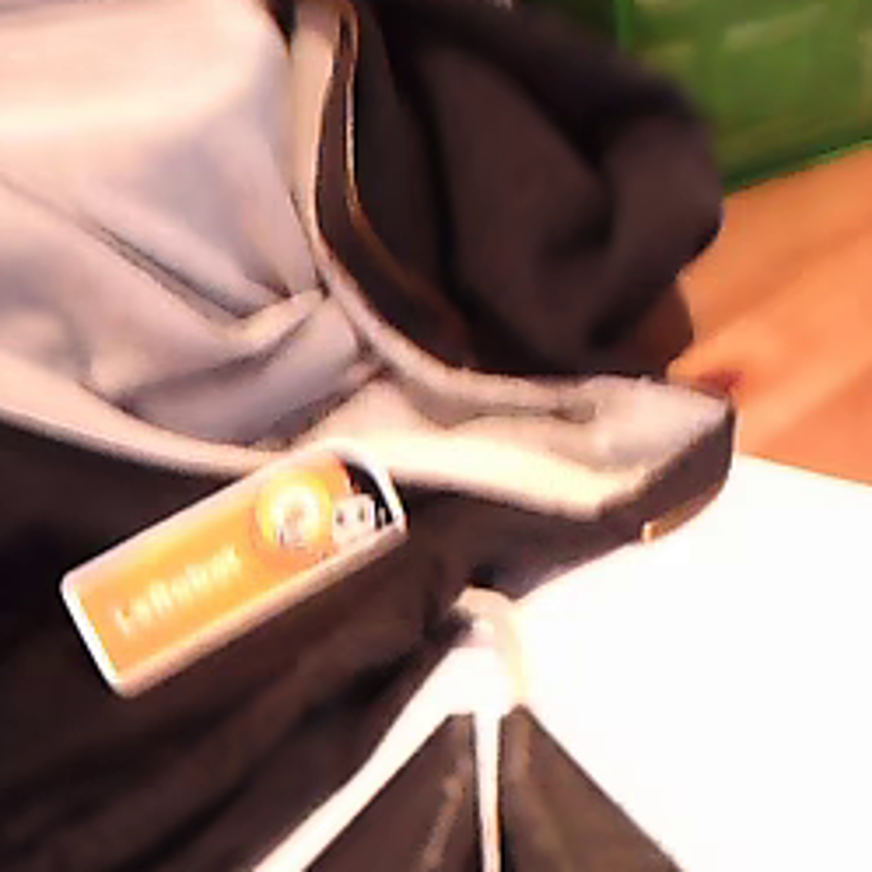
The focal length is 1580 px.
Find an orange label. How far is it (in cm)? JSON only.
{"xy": [232, 569], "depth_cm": 46.1}
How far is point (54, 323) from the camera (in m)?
0.442
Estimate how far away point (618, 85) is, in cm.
51.3
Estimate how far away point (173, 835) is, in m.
0.393
